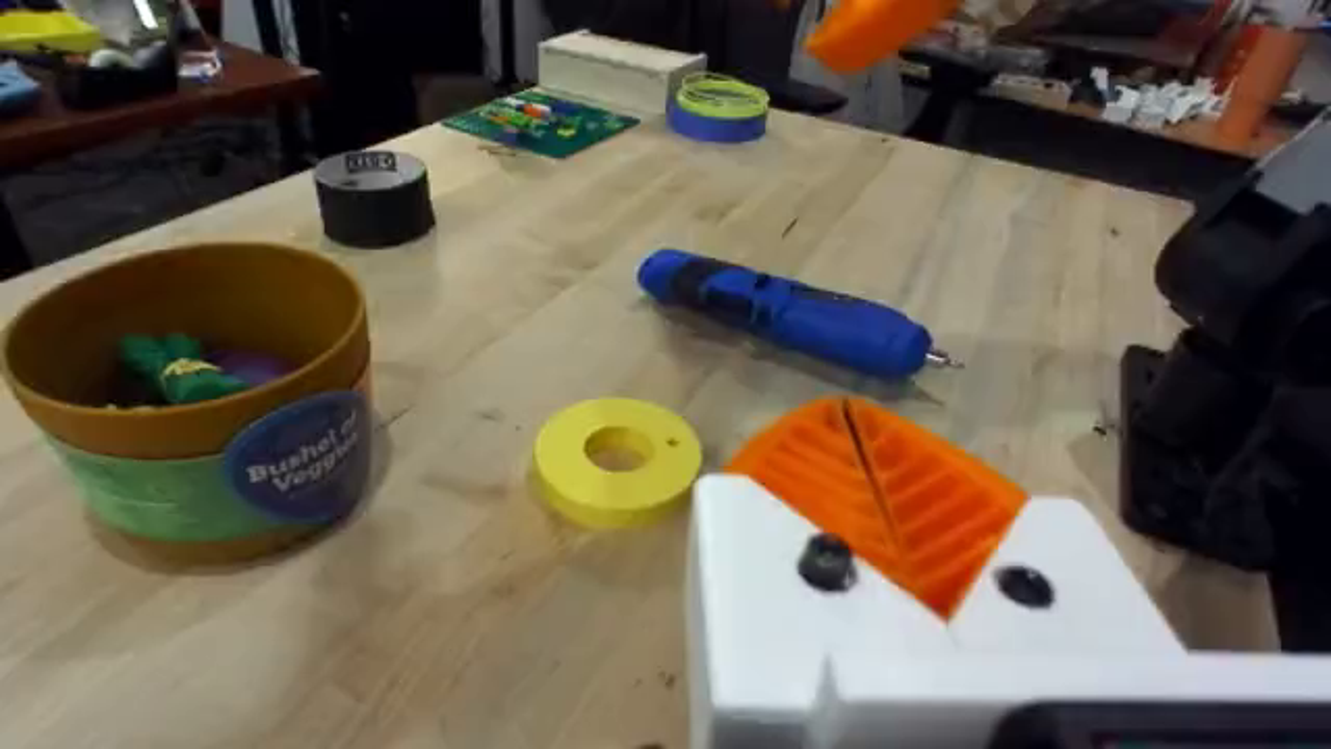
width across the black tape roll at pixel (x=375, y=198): 8cm
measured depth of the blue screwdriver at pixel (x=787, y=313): 49cm
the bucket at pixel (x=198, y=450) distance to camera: 29cm
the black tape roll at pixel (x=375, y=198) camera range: 57cm
